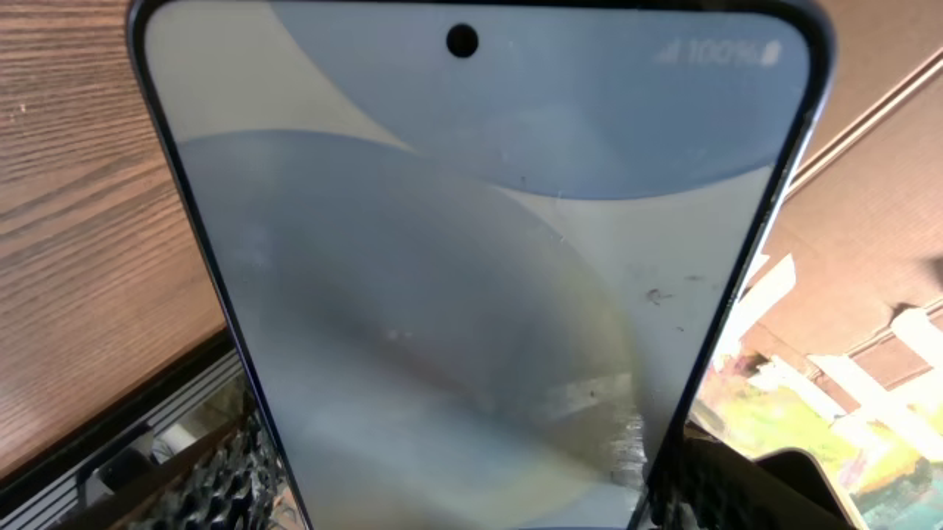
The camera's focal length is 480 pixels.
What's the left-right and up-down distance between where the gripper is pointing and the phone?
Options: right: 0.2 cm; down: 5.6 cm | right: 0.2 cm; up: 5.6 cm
right: 0.2 cm; up: 5.6 cm
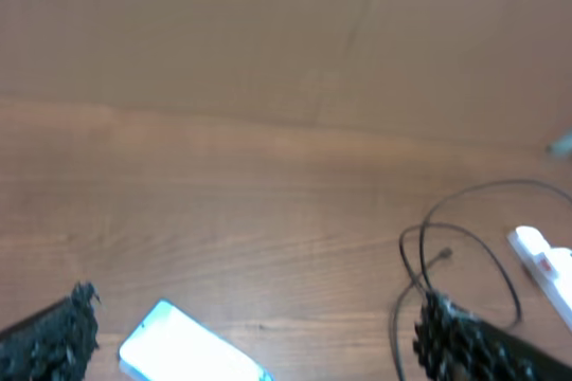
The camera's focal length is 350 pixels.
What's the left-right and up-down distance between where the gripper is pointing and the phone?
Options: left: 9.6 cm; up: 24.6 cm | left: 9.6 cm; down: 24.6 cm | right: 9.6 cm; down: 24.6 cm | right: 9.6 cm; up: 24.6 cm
left: 9.6 cm; down: 24.6 cm
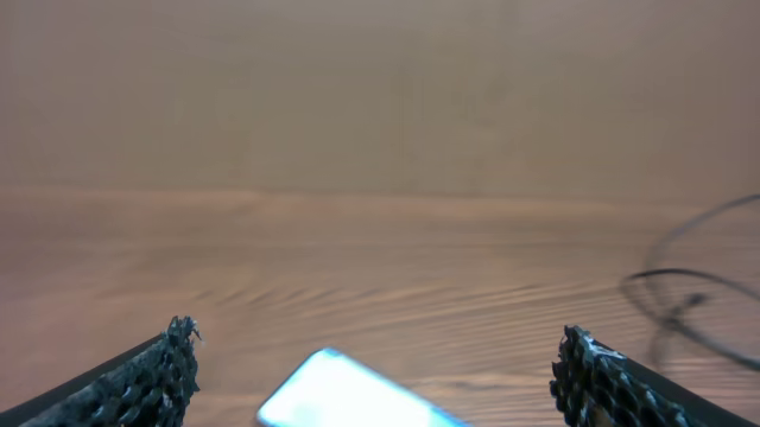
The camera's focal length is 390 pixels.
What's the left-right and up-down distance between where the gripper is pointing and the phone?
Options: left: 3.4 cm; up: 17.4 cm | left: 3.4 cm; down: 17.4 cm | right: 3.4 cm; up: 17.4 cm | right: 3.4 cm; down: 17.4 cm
left: 3.4 cm; down: 17.4 cm
